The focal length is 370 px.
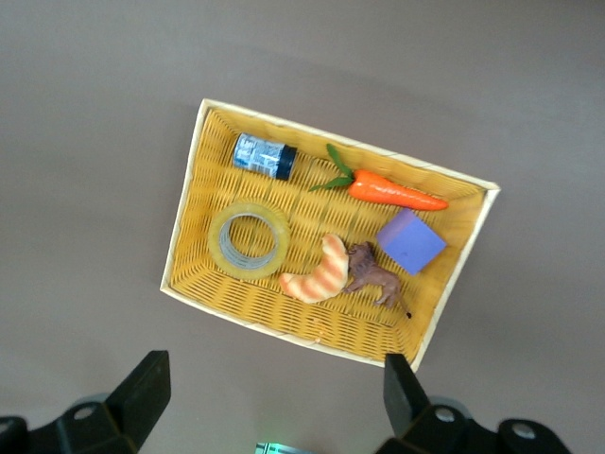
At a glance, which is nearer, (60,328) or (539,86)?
(539,86)

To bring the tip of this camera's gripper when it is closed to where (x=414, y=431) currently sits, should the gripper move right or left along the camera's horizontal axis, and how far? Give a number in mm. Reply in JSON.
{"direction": "right", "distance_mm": 40}

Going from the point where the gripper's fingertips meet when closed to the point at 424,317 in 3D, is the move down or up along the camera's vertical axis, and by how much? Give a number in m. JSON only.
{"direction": "down", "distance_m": 0.066}

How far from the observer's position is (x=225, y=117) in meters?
0.47

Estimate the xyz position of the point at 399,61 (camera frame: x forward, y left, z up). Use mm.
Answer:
(487, -127, 223)

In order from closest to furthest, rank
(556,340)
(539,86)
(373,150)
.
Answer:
(373,150), (539,86), (556,340)

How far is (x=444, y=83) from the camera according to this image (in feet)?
1.61

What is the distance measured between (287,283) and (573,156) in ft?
1.44

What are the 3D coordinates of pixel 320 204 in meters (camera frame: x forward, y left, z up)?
(0.537, -0.023, 0.035)

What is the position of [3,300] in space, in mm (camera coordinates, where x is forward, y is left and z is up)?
(613, 510, -121)

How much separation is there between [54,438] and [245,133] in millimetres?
427

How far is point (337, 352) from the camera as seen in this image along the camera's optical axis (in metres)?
0.52

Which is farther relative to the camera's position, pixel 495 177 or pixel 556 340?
pixel 556 340

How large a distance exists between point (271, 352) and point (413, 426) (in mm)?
531

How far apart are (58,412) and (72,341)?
0.506ft

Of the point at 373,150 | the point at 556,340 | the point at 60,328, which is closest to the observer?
the point at 373,150

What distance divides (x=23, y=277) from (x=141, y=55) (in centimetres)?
41.3

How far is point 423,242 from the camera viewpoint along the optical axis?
479 mm

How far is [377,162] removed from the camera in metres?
0.47

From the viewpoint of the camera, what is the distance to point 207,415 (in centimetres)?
64.3

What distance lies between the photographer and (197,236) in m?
0.55

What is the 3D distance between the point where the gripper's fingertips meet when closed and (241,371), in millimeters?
497

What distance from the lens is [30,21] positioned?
505 millimetres

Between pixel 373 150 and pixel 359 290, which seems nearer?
pixel 373 150

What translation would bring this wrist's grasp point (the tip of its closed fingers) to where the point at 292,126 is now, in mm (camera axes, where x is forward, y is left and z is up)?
(287, 4, 186)

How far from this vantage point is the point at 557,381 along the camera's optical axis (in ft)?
1.91

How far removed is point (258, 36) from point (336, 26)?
10.5 cm
